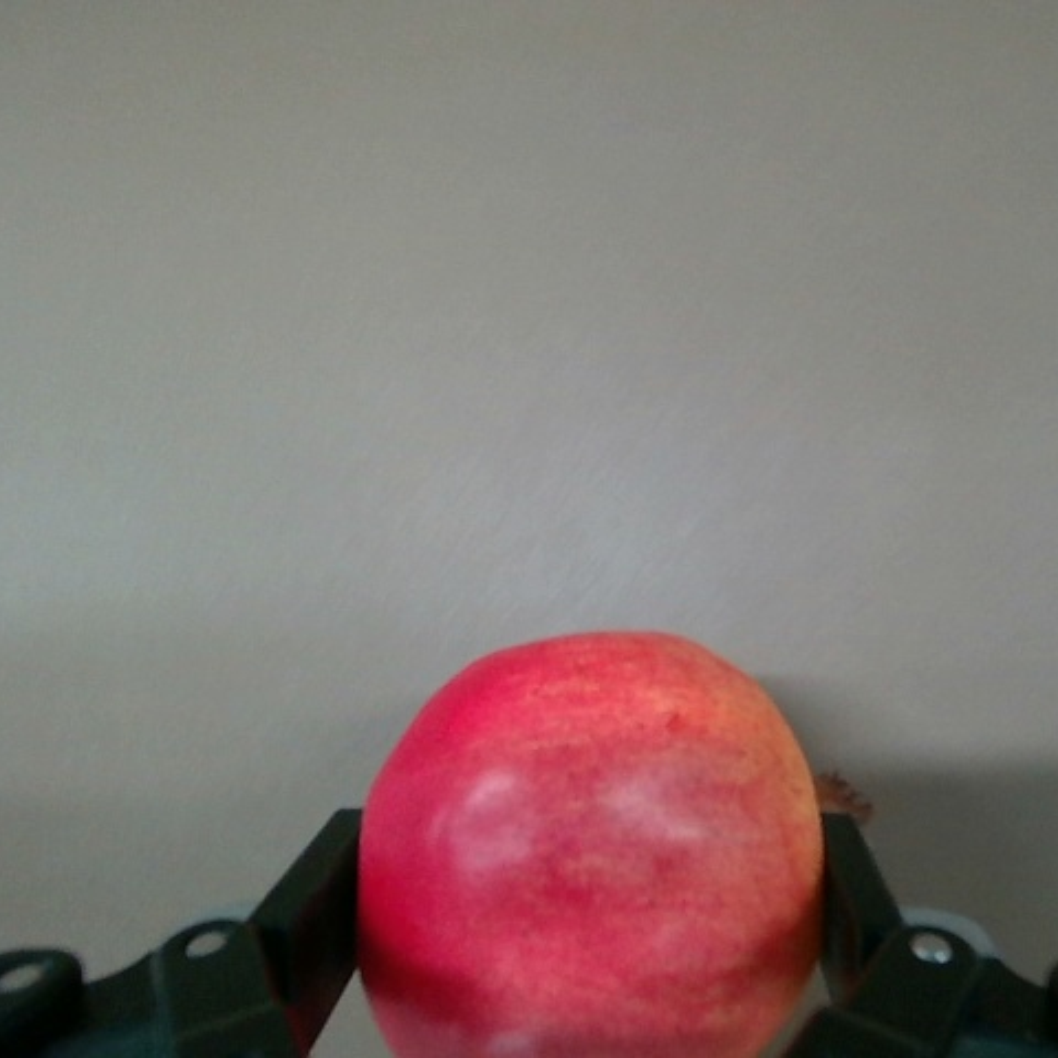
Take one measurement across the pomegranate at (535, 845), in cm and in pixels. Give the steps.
Actual size ≈ 7.2 cm
Edges: (360, 845), (821, 845)
Size in pixels = 821 − 360 = 461 px
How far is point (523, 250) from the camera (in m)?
0.239
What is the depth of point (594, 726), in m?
0.129
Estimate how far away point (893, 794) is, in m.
0.201
